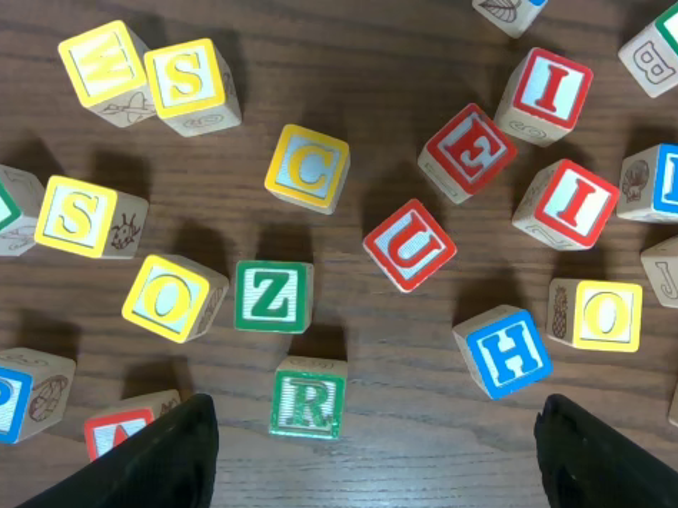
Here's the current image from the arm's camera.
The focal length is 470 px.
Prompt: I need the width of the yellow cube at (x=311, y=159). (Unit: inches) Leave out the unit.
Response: 1.2

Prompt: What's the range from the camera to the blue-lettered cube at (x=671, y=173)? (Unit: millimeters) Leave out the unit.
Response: 202

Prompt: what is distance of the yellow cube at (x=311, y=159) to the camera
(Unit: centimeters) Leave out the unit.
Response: 19.8

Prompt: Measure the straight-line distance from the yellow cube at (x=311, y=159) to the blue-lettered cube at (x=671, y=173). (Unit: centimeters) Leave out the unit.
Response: 15.7

